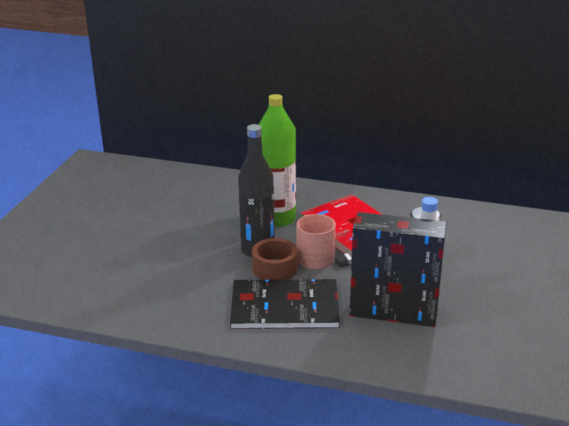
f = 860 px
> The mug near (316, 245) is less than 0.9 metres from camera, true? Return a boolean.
False
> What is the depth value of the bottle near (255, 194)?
1.83 metres
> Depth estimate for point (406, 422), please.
2.51 metres
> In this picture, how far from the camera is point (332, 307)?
1.73 metres
